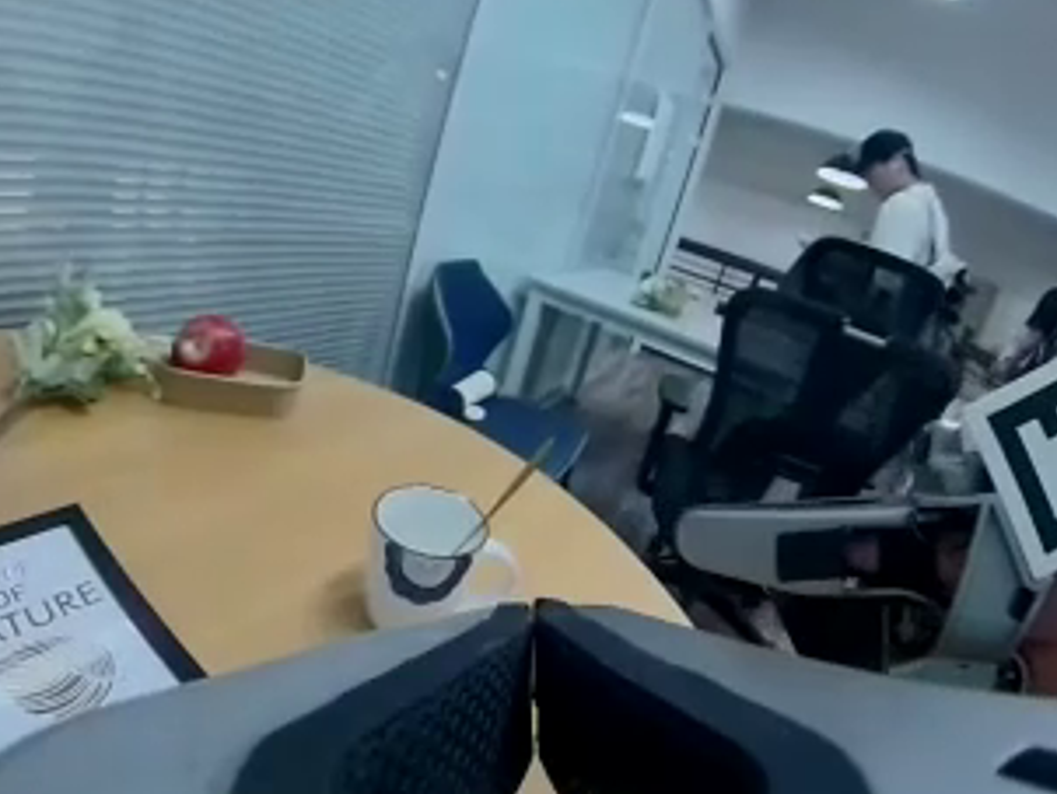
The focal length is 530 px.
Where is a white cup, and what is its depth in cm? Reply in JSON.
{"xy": [432, 557], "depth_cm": 30.4}
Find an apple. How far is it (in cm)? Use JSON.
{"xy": [204, 344], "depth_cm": 54.5}
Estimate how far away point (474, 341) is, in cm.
149.8
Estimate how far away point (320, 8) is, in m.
0.797
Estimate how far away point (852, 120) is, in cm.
324.7
